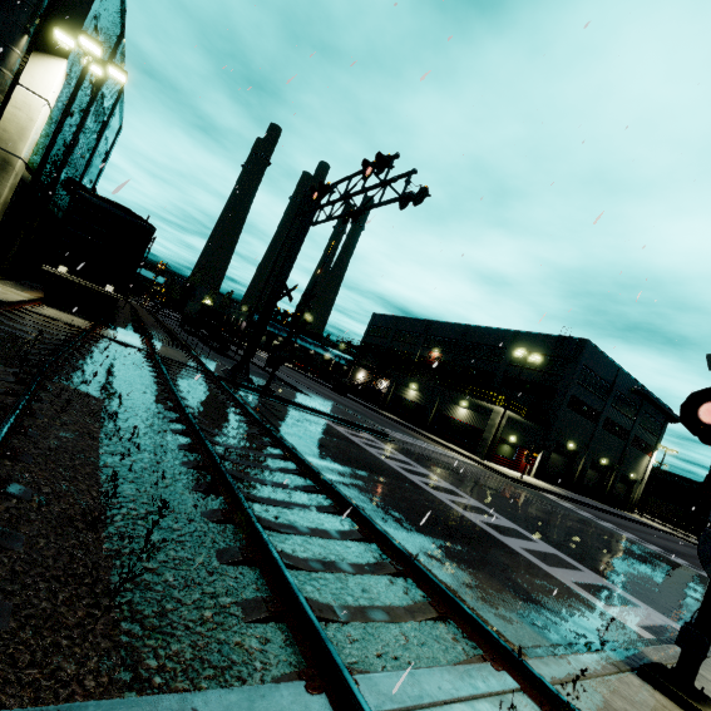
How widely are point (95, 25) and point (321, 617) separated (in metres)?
26.3

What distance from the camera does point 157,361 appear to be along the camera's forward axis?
44.6 ft

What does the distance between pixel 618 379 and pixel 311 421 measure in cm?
4106

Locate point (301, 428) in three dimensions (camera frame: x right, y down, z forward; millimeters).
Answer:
(-1883, 2641, 14300)

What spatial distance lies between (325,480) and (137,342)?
13.1 metres

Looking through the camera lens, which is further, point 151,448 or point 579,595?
point 579,595

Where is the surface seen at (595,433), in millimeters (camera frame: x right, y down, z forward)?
(26541, 8694, 42790)

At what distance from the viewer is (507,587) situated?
22.0 ft

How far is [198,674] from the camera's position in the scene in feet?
8.29

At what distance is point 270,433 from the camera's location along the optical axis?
974cm

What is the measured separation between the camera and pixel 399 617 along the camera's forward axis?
4.01 meters

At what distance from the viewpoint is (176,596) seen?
3.15 metres

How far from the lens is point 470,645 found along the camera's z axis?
3.99 metres

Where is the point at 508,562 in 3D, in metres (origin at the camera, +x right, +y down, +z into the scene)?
(3.27, 4.42, 8.19)

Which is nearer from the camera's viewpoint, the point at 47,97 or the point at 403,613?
the point at 403,613

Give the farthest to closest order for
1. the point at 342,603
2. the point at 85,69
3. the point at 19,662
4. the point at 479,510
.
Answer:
the point at 85,69 → the point at 479,510 → the point at 342,603 → the point at 19,662

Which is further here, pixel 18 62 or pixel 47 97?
pixel 47 97

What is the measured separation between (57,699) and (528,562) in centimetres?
921

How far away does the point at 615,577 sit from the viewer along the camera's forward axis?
35.6 ft

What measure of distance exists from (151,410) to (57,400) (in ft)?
5.57

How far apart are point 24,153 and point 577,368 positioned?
140ft

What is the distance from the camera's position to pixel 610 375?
4278cm

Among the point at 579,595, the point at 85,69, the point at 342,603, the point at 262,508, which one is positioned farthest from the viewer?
the point at 85,69
